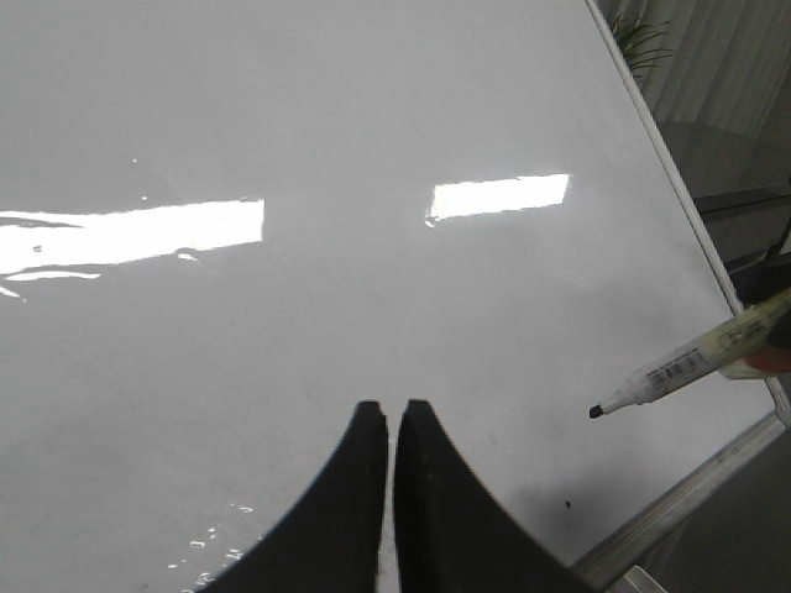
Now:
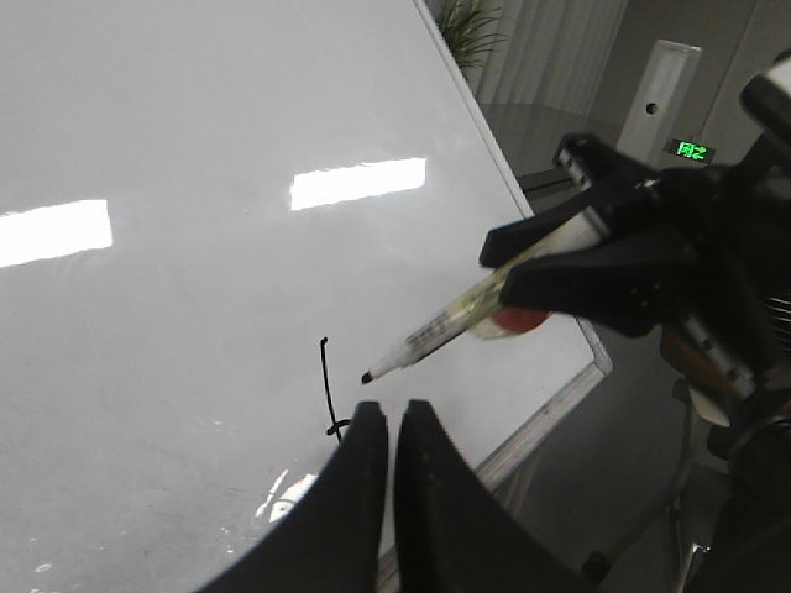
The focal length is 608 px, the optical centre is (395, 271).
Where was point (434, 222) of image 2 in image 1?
[606, 244]
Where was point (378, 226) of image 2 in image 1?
[550, 244]
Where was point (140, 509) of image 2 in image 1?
hidden
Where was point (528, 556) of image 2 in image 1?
on the gripper
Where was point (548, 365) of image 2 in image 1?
[723, 408]
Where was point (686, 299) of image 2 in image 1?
out of view
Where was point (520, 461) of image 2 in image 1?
[691, 510]
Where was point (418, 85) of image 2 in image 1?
[595, 101]
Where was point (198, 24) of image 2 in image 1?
[393, 39]
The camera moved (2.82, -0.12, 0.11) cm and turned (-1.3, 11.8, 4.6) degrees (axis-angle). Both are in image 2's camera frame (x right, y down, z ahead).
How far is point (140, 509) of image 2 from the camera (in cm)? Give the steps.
Same point in image 1: hidden, so can't triangulate
Depth ≈ 24.7 cm
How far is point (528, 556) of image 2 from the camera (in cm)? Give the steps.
Same point in image 1: it moves with the camera, so can't triangulate
Depth ≈ 6.8 cm
